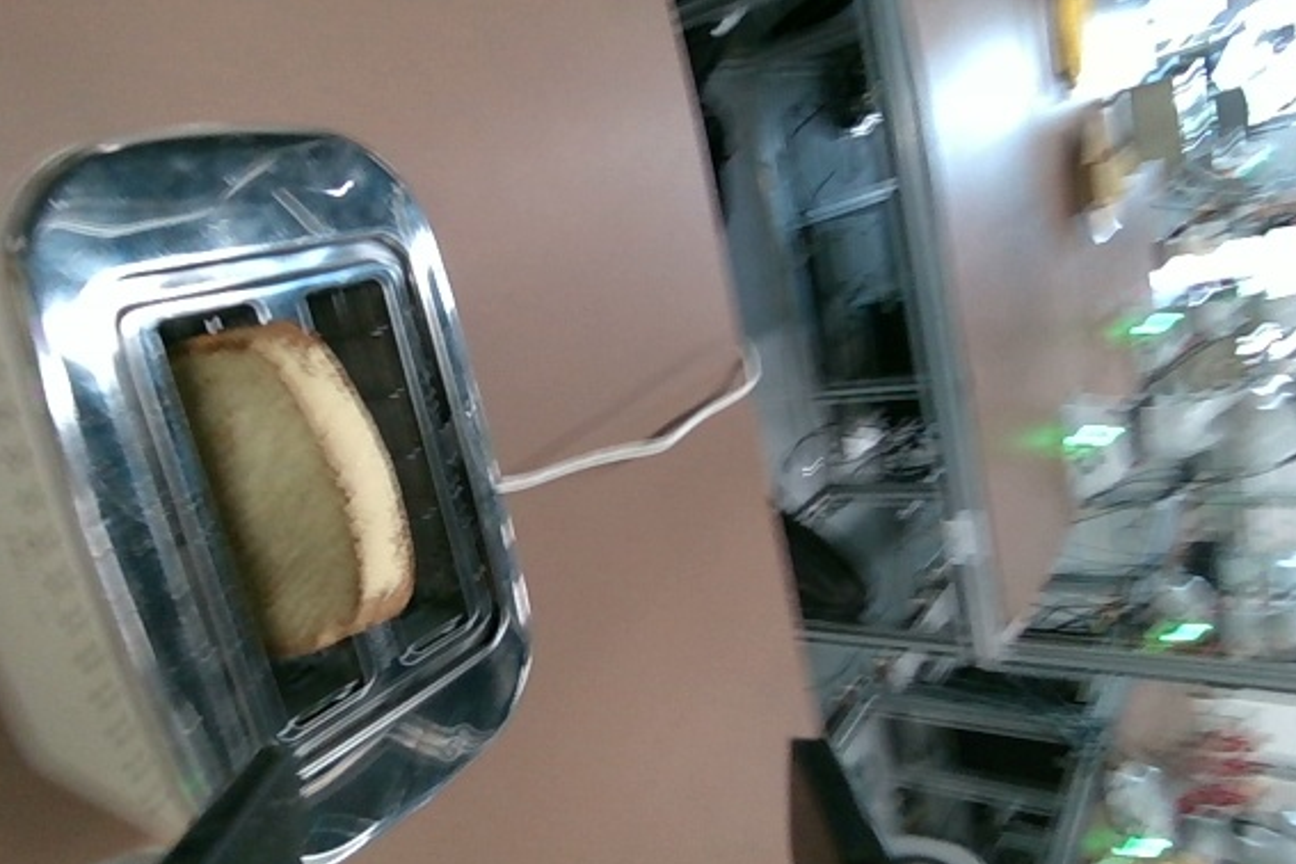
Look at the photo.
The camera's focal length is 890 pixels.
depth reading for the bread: 26.2cm
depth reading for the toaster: 23.8cm
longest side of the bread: 9.8cm
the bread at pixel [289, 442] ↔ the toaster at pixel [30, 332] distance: 7.3cm
